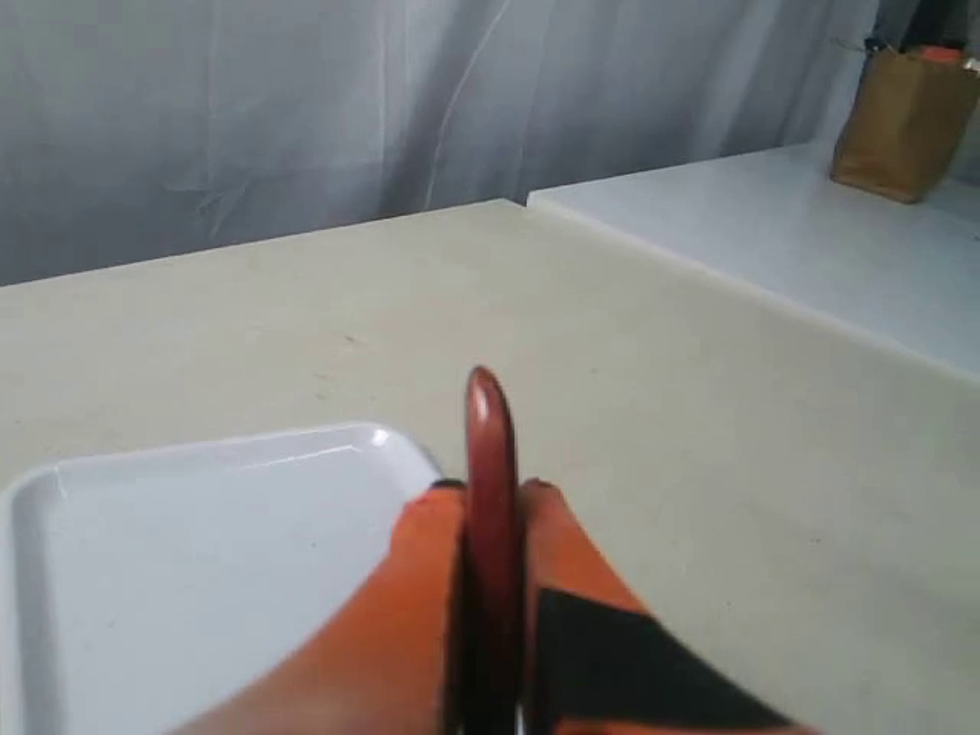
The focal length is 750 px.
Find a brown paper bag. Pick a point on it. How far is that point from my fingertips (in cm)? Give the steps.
Where the fingertips would meet: pixel (498, 534), depth ~ 12.0 cm
Brown paper bag: pixel (913, 107), depth ~ 127.4 cm
Ahead = object depth - fingertip depth = 127.4 - 12.0 = 115.4 cm
Right of the fingertips ~ 71.0 cm
Down from the fingertips ~ -40.9 cm
Distance = sqrt(ahead**2 + right**2 + down**2) = sqrt(115.4**2 + 71.0**2 + (-40.9)**2) = 141.5 cm
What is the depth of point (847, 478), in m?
0.495
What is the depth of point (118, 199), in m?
0.648
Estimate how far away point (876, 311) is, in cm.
78.3
